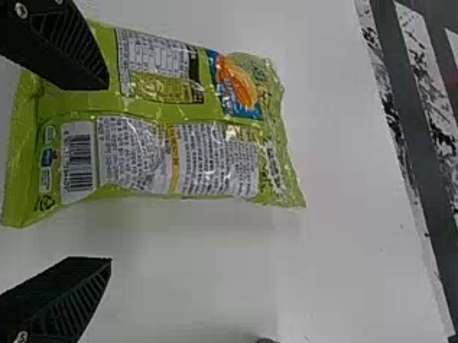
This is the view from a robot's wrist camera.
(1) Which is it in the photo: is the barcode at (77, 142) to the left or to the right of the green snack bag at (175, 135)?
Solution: left
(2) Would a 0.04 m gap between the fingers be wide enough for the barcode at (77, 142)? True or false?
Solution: true
